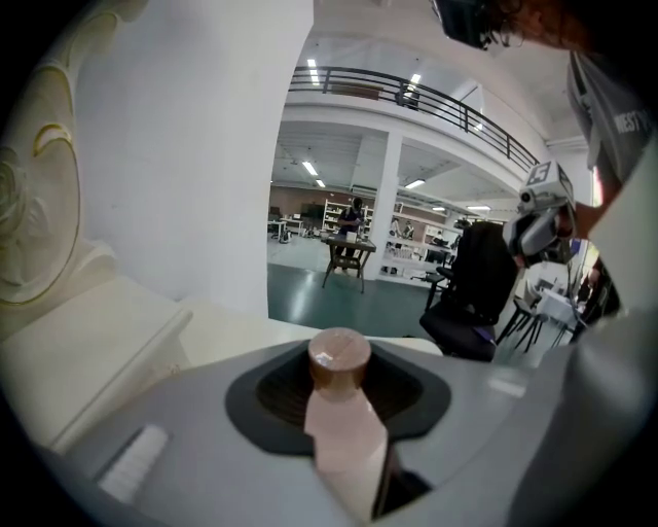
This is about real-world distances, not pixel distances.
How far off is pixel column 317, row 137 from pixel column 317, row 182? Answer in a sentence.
In the real scene, pixel column 317, row 182 and pixel column 317, row 137 are separated by 1.51 m, point to point.
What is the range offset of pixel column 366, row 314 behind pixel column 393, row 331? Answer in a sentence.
The difference in camera distance, pixel column 366, row 314 minus pixel column 393, row 331, is 0.23 m.
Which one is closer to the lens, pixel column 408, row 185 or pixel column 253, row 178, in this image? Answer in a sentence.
Looking at pixel column 408, row 185 and pixel column 253, row 178, what sits nearer the lens is pixel column 253, row 178.
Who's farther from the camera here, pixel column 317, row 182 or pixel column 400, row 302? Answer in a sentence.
From the camera's viewpoint, the farther of pixel column 317, row 182 and pixel column 400, row 302 is pixel column 317, row 182.
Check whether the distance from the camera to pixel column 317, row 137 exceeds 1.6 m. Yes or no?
Yes
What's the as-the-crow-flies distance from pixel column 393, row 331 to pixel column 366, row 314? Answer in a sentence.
Pixel column 393, row 331 and pixel column 366, row 314 are 0.34 m apart.
